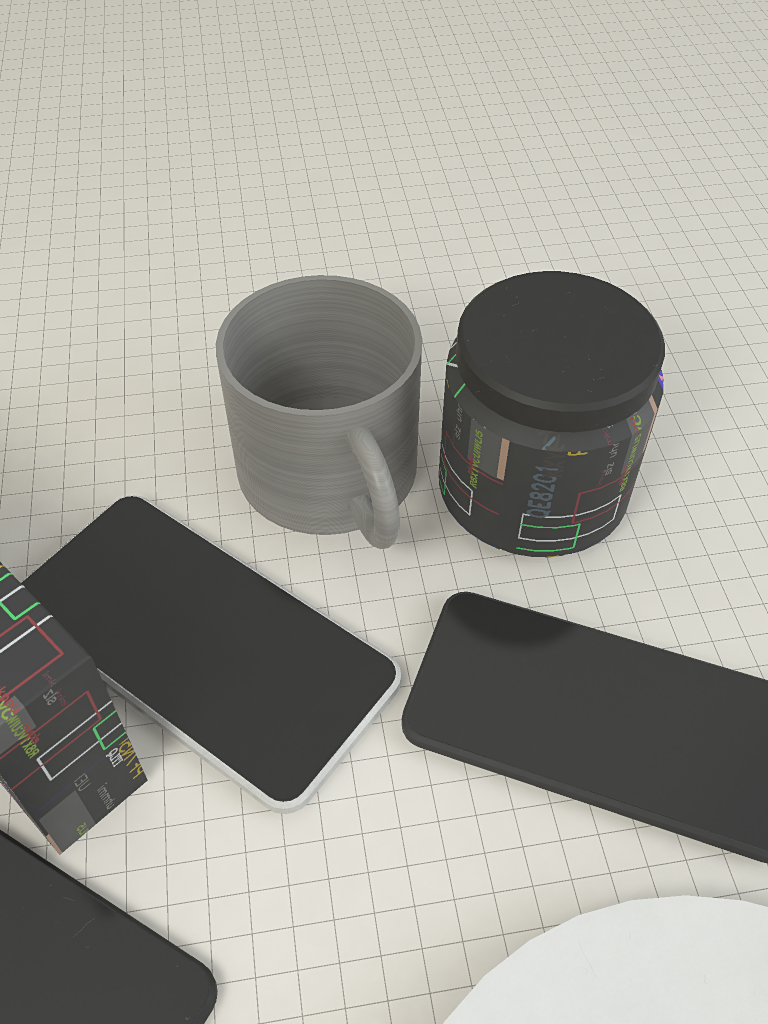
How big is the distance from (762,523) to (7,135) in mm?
519

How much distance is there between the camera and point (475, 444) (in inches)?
15.37

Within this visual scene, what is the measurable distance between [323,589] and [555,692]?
0.11 meters

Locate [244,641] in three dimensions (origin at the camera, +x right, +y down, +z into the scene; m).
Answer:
(-0.056, 0.052, 0.397)

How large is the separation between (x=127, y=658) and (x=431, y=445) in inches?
6.84

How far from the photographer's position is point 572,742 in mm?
370

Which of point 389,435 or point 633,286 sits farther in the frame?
point 633,286

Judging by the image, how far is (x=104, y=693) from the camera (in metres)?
0.31

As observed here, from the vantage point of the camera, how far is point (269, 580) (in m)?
0.41

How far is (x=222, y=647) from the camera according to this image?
0.40m

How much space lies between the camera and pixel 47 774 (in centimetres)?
31.5

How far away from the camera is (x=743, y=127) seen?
0.65 meters

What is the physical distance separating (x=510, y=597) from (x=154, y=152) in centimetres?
39.0

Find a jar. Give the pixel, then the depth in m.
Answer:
[548,411], 0.361 m

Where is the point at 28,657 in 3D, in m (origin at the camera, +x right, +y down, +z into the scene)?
(-0.106, 0.043, 0.295)

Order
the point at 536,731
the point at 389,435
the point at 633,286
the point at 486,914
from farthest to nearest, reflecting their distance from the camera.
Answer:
1. the point at 633,286
2. the point at 389,435
3. the point at 536,731
4. the point at 486,914

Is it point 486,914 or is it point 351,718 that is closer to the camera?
point 486,914

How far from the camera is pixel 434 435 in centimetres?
47.7
